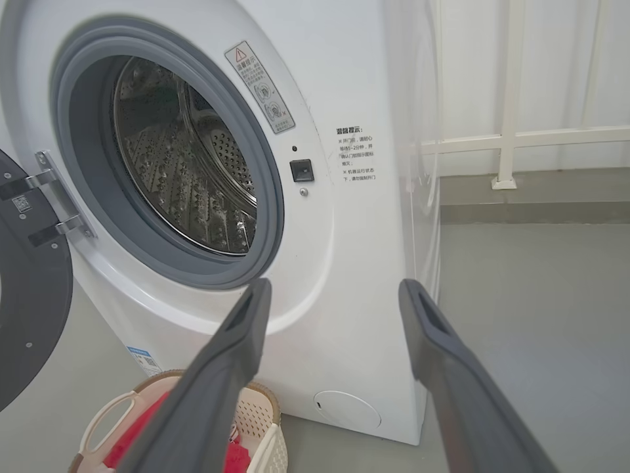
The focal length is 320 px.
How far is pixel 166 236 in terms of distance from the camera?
545 mm

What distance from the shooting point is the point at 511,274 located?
0.771 meters

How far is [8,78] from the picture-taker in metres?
0.394

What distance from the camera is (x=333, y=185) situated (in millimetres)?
292

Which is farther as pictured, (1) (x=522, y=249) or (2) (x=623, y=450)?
(1) (x=522, y=249)

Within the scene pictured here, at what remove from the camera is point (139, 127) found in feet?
1.958

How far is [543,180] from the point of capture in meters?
0.977

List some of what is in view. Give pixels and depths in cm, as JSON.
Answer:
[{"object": "white fence", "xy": [560, 134], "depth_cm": 86.0}, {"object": "washing machine door", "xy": [46, 316], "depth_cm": 47.7}]

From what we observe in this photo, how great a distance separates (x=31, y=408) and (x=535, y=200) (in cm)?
141.6

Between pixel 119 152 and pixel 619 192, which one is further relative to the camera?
pixel 619 192

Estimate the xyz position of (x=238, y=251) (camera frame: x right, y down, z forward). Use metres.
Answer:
(-0.124, 0.024, 0.533)

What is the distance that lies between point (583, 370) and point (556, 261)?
0.314 m

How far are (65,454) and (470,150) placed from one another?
1248 millimetres

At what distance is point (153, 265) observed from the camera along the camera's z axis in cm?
49.9

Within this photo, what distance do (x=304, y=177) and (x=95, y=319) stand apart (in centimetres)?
97.1

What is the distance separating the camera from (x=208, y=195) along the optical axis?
2.371ft

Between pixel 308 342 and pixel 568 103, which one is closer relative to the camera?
pixel 308 342

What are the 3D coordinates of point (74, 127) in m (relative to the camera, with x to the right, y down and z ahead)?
(-0.315, -0.142, 0.419)
